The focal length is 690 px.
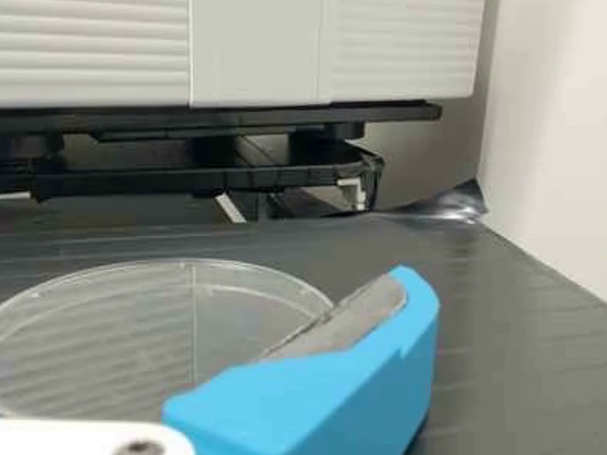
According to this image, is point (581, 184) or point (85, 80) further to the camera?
point (581, 184)

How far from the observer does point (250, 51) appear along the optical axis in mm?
323

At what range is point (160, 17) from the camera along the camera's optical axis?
11.79 inches

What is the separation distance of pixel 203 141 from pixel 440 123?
156 millimetres

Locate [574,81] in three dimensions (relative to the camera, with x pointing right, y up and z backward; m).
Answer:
(0.140, 0.075, -0.348)

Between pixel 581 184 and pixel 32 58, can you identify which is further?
pixel 581 184

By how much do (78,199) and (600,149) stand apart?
0.878 ft

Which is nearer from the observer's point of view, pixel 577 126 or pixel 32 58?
pixel 32 58

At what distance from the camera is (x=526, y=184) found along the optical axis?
0.389 m

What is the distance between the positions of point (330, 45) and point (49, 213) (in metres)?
0.168

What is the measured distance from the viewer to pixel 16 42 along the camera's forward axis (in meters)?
0.280

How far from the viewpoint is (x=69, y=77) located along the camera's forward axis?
0.294 meters

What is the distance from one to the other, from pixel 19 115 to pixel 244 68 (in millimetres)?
100

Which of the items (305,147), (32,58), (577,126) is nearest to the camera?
(32,58)

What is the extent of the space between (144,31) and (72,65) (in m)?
0.033

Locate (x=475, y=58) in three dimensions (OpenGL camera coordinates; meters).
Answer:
(0.099, 0.097, -0.390)

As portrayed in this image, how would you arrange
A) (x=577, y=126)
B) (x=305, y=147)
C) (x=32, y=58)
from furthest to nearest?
(x=305, y=147) → (x=577, y=126) → (x=32, y=58)

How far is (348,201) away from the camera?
401 millimetres

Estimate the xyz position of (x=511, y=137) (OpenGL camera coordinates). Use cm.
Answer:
(12.2, 5.3, -39.6)

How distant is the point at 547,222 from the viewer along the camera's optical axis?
0.376 metres

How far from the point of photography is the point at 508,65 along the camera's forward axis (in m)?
0.390

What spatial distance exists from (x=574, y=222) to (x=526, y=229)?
3.9cm

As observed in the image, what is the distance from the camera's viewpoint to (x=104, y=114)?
0.319 meters
